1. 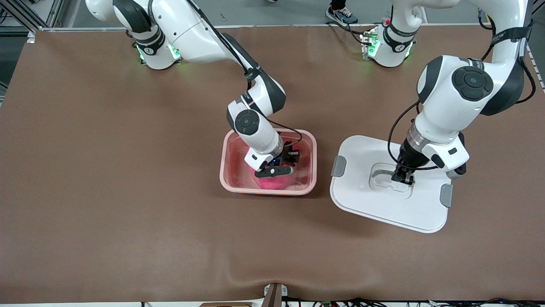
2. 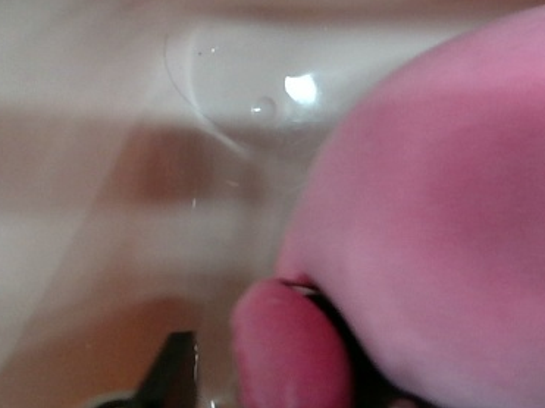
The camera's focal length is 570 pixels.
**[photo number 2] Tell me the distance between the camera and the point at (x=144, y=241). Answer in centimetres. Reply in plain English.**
The point at (x=144, y=241) appears at a camera distance of 22.1 cm.

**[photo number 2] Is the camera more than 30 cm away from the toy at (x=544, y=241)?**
No.

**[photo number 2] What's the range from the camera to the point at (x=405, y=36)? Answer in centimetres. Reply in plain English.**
The range from the camera to the point at (x=405, y=36) is 18.8 cm.

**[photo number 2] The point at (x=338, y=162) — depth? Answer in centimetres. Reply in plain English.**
In camera coordinates, the point at (x=338, y=162) has a depth of 15.1 cm.

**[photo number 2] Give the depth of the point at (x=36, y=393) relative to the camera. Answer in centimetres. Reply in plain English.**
The point at (x=36, y=393) has a depth from the camera of 19.3 cm.

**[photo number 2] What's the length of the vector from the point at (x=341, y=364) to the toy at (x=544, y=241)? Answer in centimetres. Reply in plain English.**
Between the point at (x=341, y=364) and the toy at (x=544, y=241), the distance is 5.2 cm.

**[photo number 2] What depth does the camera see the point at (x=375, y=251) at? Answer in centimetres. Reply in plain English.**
The distance between the camera and the point at (x=375, y=251) comes out to 13.8 cm.

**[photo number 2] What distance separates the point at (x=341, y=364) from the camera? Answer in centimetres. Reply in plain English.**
From the lens, the point at (x=341, y=364) is about 12.9 cm away.

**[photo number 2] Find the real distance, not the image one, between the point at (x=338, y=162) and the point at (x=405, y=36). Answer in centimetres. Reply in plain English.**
As the crow flies, the point at (x=338, y=162) to the point at (x=405, y=36) is 6.6 cm.

